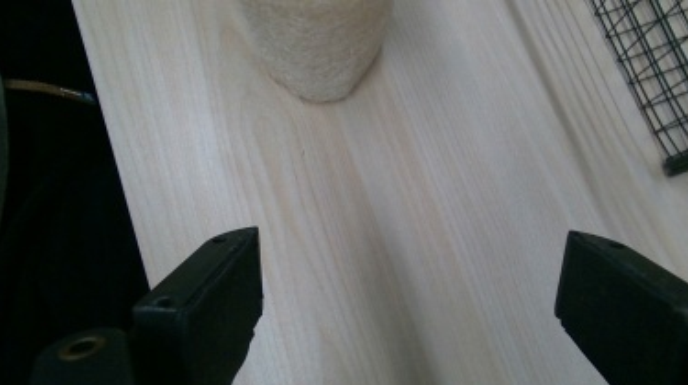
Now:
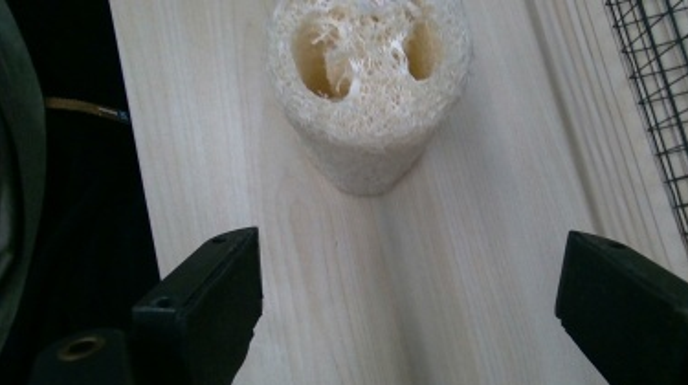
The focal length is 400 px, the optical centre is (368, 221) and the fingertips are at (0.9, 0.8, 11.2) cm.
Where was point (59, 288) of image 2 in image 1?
[30, 262]
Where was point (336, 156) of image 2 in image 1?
[288, 33]
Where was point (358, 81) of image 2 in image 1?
out of view
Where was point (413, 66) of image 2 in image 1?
out of view
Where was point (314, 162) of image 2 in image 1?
[272, 72]
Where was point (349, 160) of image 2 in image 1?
[301, 37]
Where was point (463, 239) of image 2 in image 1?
[433, 145]
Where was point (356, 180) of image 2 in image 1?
[315, 79]
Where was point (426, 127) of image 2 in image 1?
out of view
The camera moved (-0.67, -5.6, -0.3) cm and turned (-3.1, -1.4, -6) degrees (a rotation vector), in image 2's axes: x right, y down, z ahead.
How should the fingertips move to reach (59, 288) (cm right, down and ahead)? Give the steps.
Match in image 1: (30, 262)
Lens distortion: small
Corrected for the turn = (30, 262) rotated by (3.1, 1.4, 6) degrees = (46, 205)
Shift in y = 205 - 288 = -83 px
Pixels from centre = 205 - 221 = -16 px
Depth = (focal length * move down - pixels from centre * move ahead) / shift = (400 * (-5.6) - (-16) * (-0.3)) / (-83) = (-2240 - 4.8) / (-83) = -2244.8 / (-83) = 27.0 cm
Right of the camera ≈ -21.1 cm
Down from the camera ≈ 4.6 cm
Offset = (right, down, depth) - fingertips = (-21.1, 4.6, 27.0) - (0.9, 0.8, 11.2) = (-22.0, 3.8, 15.8) cm
Between the fingers? no
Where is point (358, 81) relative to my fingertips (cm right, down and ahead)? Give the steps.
Match in image 1: out of view, so can't triangulate
Depth by eye ≈ 11.5 cm
Right of the camera = (x - centre x) * depth / focal length = (358 - 368) * 11.5 / 400 = -0.3 cm
Down from the camera = (y - centre y) * depth / focal length = (81 - 221) * 11.5 / 400 = -4.0 cm
Offset = (right, down, depth) - fingertips = (-0.3, -4.0, 11.5) - (0.9, 0.8, 11.2) = (-1.2, -4.8, 0.3) cm
Between the fingers? no
